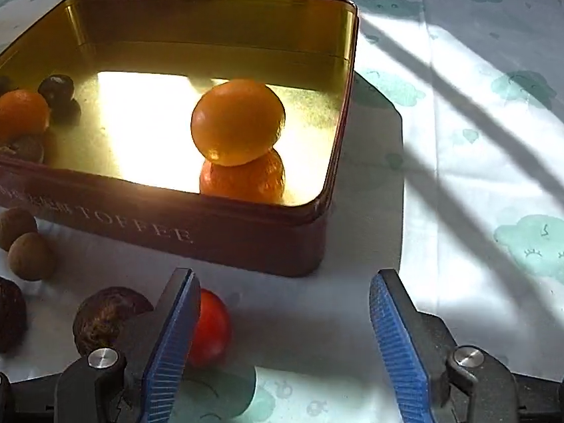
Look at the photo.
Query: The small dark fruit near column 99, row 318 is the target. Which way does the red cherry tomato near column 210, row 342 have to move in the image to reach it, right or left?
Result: left
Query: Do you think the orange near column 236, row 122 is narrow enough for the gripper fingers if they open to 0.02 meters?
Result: no
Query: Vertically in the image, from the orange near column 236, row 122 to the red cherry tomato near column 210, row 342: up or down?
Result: down
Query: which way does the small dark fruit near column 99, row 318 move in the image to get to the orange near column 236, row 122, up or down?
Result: up
